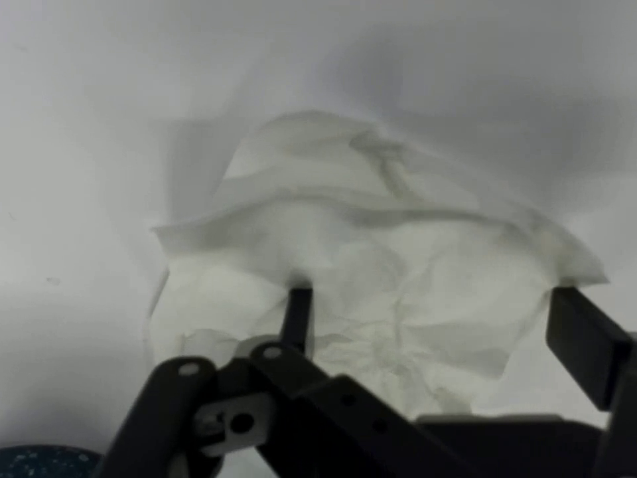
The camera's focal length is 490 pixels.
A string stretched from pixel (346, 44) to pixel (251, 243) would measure 6.5 cm.
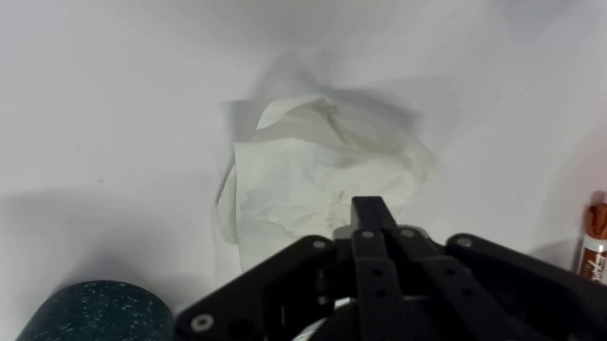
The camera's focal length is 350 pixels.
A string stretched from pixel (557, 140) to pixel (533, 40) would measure 7.9 cm.
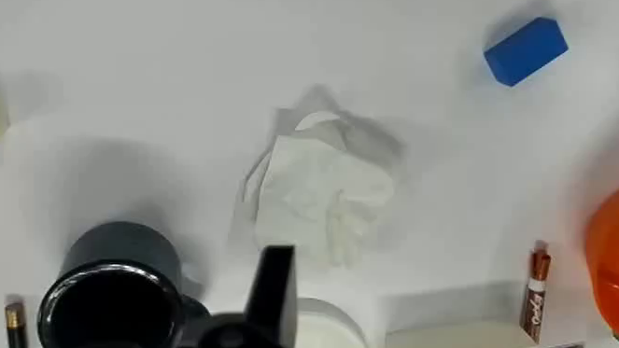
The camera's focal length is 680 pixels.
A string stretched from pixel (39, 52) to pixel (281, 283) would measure 46.4 cm.
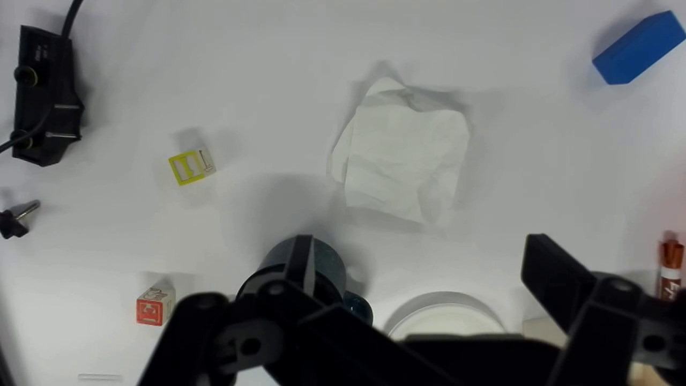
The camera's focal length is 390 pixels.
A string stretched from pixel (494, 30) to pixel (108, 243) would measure 47.4 cm.
